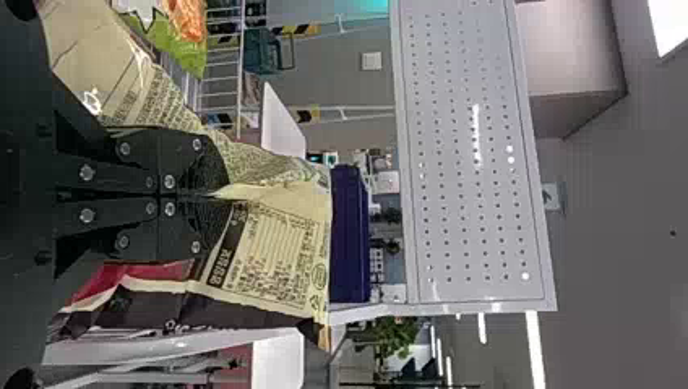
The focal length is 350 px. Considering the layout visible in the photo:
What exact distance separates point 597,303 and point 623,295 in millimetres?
297

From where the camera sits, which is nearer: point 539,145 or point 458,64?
point 458,64

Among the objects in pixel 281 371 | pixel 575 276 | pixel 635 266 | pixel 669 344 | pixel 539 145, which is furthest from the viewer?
pixel 539 145

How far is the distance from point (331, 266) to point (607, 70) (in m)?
2.123

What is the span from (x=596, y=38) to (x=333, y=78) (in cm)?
168.4

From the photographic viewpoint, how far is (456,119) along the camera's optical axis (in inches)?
20.39

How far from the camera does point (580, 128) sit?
263.8cm

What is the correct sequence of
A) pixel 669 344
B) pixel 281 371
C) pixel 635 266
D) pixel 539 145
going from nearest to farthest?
pixel 281 371
pixel 669 344
pixel 635 266
pixel 539 145

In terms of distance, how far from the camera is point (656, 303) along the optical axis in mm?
1918

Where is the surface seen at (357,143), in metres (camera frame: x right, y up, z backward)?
(0.070, 0.409, -2.913)

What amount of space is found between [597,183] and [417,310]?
8.433ft

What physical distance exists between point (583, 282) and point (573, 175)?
2.684 feet

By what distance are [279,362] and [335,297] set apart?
353 mm

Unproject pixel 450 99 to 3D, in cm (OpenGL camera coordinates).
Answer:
(15.1, 14.0, -52.6)

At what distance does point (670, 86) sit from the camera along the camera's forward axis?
5.900ft

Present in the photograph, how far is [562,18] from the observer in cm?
223.7

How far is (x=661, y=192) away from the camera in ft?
6.152

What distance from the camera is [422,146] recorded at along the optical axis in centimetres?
50.8

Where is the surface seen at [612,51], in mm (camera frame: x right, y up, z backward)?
(1631, 881, -2162)

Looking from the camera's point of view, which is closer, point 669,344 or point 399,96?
point 399,96

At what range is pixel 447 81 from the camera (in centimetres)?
53.5

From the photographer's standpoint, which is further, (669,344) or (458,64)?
(669,344)

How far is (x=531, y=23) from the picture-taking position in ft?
7.396
